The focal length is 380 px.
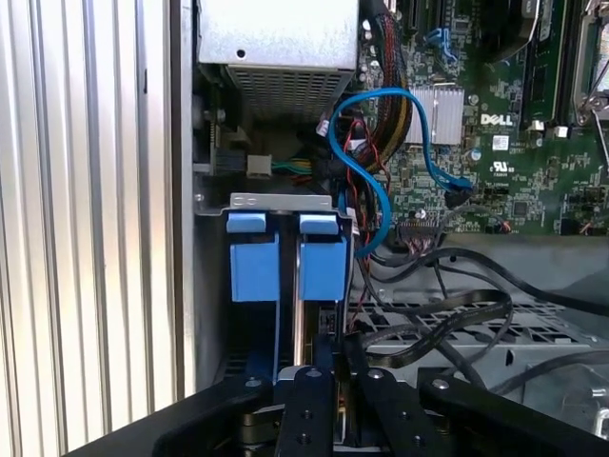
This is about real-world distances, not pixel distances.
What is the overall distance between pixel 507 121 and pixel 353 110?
0.13m

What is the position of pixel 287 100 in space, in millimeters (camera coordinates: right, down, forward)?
(-9, -73, 206)

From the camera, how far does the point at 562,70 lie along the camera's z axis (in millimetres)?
283

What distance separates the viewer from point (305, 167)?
241 mm

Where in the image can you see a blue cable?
[371,182]

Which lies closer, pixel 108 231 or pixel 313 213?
pixel 313 213

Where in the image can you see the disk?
[324,269]

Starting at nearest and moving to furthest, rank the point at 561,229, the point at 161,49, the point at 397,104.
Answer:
the point at 397,104 < the point at 161,49 < the point at 561,229

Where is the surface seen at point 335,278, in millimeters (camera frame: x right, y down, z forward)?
(14, 20, 170)

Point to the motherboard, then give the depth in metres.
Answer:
(494, 144), 0.304 metres

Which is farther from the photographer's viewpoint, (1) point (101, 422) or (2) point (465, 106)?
(1) point (101, 422)

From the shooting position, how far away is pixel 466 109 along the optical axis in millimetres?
300

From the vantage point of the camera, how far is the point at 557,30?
0.27m

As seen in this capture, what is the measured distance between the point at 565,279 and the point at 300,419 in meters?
0.35

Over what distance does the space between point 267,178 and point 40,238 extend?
208 mm

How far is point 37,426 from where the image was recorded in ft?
1.04

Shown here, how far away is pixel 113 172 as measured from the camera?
301 mm

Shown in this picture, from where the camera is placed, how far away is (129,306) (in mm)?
314

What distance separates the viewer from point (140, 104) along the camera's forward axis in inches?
11.76

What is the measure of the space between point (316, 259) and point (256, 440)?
0.09 metres
